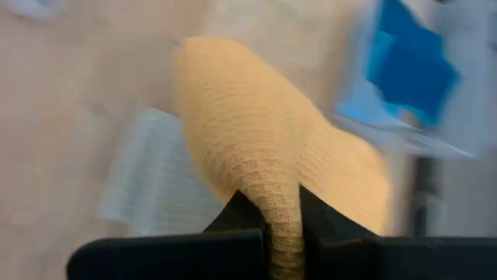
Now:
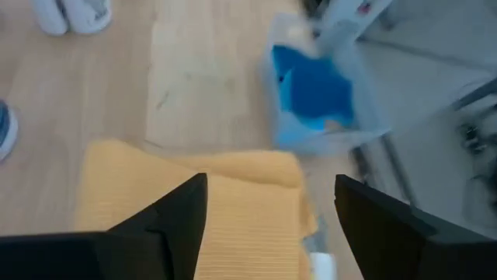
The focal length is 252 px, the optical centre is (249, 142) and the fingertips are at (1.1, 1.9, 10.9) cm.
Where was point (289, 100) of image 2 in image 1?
[376, 70]
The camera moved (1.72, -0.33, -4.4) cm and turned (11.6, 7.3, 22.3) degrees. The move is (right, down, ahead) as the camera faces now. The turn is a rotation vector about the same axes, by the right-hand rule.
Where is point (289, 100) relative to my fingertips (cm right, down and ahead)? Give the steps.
Match in image 1: (376, 70)
Lens distortion: small, but the shift is too small to rely on once the turn is undone
Estimated depth ~ 33.7 cm
Right of the camera = (x - centre x) * depth / focal length = (289 - 249) * 33.7 / 252 = 5.3 cm
Down from the camera = (y - centre y) * depth / focal length = (100 - 142) * 33.7 / 252 = -5.6 cm
From the fingertips = (right, down, depth) - fingertips = (5.3, -5.6, 33.7) - (1.1, 1.9, 10.9) = (4.2, -7.5, 22.8) cm
Between the fingers? no
